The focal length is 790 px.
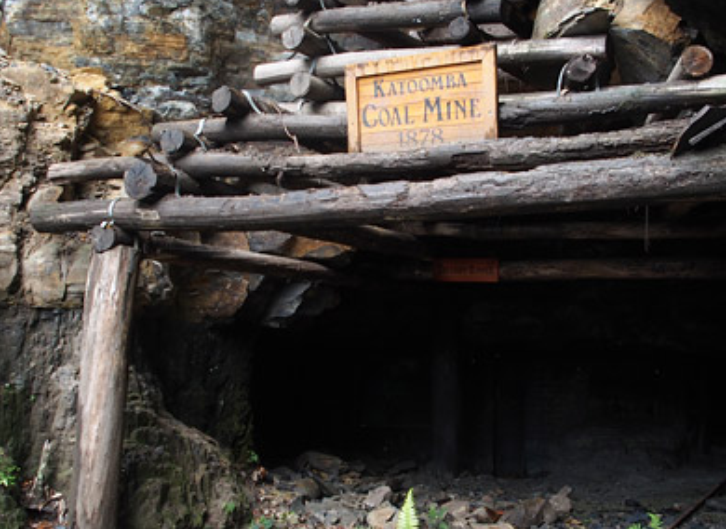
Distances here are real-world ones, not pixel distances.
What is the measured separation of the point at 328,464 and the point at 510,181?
667 centimetres

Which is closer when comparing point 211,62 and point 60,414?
point 60,414

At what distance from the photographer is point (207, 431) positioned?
30.6ft

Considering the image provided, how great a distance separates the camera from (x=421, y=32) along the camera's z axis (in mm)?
7386

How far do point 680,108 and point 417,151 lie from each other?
1807 millimetres

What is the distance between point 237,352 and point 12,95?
12.5 feet

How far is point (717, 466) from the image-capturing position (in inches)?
455

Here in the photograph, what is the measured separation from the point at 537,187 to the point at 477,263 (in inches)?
153

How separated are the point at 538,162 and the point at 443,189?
2.15ft

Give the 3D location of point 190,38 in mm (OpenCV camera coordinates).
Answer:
(-2102, -2761, 9877)

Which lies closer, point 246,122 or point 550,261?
point 246,122

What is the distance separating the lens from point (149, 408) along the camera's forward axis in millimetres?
7685

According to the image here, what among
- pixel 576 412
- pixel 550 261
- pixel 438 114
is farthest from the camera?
pixel 576 412

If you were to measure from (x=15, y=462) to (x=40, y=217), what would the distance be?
2162 millimetres

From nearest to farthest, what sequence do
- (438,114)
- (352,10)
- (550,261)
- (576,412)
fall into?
1. (438,114)
2. (352,10)
3. (550,261)
4. (576,412)

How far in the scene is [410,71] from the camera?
5.66 m

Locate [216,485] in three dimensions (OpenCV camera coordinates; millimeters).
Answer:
(-1439, 2180, 7714)

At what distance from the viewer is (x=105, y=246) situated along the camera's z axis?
6685 millimetres

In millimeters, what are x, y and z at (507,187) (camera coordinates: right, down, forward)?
(949, -504, 5171)

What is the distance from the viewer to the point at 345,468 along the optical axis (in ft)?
35.7

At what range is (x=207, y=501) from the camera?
7.53m

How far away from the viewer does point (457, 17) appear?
665 centimetres

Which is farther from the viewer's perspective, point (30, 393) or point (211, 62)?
point (211, 62)
